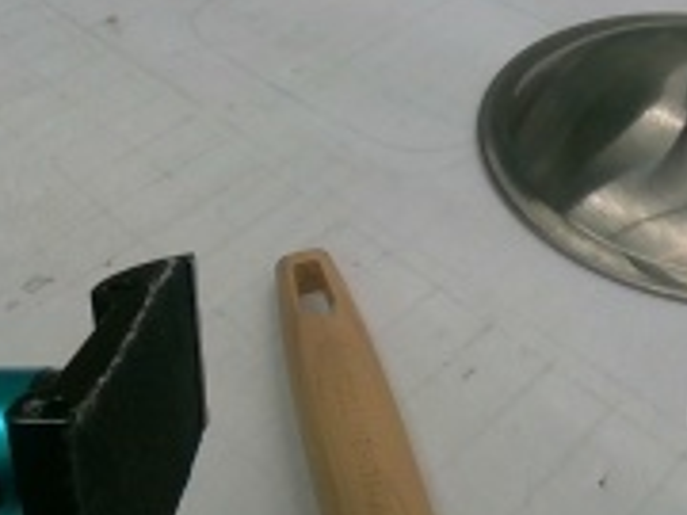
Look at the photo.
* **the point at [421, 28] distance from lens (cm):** 32
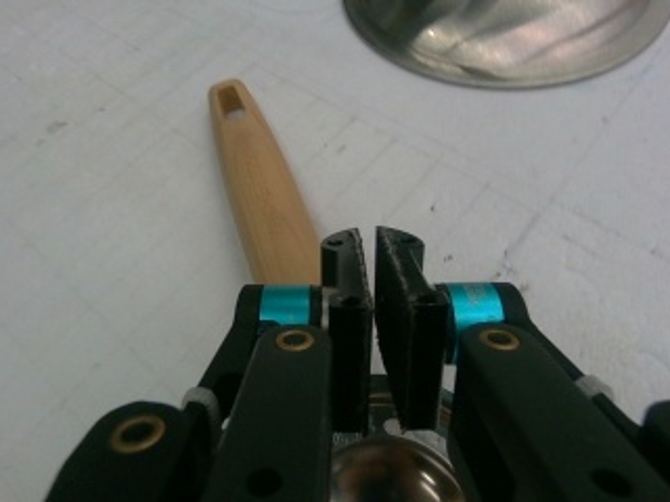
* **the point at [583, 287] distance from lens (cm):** 14
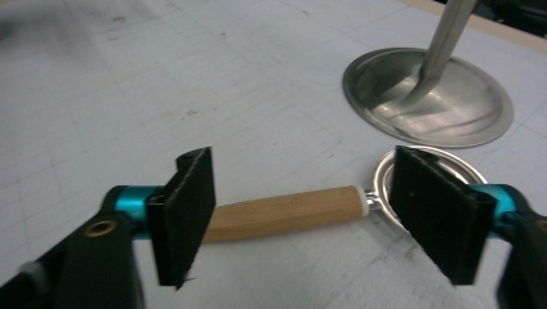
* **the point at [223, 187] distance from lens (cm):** 20
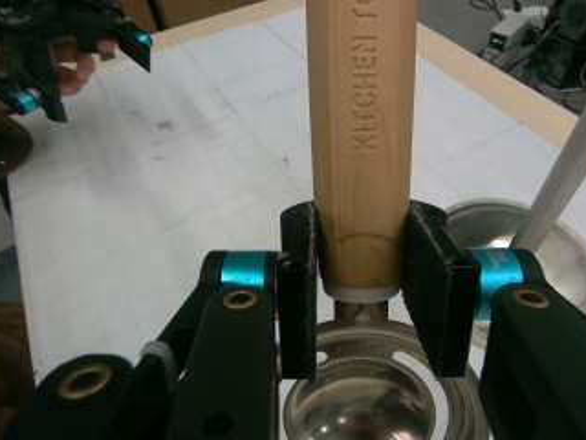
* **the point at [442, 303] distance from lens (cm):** 7
